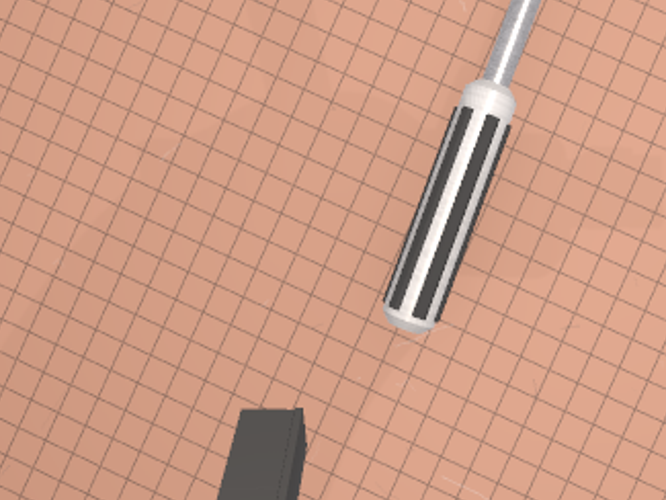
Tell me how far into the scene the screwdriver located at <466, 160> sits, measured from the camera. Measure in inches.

Roughly 8.8in.

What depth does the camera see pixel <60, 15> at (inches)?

10.3in from the camera.

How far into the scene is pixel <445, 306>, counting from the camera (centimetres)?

That's 24.3cm.

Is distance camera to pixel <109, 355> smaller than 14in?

Yes.

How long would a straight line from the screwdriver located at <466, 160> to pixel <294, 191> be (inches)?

2.3in

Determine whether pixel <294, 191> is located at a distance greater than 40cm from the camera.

No.

